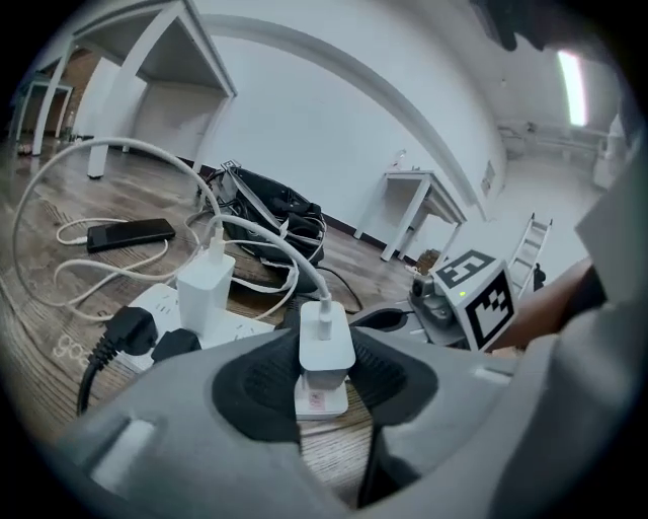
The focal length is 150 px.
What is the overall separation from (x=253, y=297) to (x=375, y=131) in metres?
1.724

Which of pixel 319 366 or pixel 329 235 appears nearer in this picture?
pixel 319 366

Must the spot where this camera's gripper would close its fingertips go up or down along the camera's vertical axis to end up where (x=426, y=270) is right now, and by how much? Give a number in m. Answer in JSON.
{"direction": "down", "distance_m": 0.141}

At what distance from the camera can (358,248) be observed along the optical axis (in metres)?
1.101

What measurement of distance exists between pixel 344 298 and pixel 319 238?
160 mm

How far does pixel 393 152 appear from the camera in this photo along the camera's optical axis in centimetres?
133.3

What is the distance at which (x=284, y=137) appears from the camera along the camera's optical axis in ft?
3.542

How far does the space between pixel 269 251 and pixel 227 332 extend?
210 mm

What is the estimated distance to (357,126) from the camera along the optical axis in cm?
115.6

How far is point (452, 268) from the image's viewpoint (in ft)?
0.466

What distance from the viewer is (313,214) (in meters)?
0.510

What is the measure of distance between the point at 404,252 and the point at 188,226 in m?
2.121

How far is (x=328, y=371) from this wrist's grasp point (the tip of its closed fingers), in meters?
0.039

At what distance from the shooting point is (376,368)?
0.066m

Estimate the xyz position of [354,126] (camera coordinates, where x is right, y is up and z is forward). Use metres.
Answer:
(0.289, 1.205, 1.152)

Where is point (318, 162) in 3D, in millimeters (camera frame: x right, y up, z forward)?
(-46, 835, 1241)

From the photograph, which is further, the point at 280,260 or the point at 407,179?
the point at 407,179

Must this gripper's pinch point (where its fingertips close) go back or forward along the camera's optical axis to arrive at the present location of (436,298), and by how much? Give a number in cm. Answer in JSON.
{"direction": "forward", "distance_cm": 2.8}

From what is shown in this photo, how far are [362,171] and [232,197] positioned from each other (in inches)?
53.27

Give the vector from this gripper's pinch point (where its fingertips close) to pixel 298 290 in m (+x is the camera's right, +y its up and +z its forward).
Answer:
(-0.046, 0.002, 0.116)

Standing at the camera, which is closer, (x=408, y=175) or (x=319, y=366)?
(x=319, y=366)

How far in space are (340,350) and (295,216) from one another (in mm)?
320

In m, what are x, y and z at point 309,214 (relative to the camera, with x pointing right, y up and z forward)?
(-0.048, 0.141, 0.502)

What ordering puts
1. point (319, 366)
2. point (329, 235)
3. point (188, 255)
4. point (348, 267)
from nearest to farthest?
point (319, 366)
point (188, 255)
point (348, 267)
point (329, 235)

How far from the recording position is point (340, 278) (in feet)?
1.364

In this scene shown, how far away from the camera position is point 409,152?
1368 millimetres

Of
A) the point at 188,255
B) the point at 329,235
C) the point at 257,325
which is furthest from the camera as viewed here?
the point at 329,235
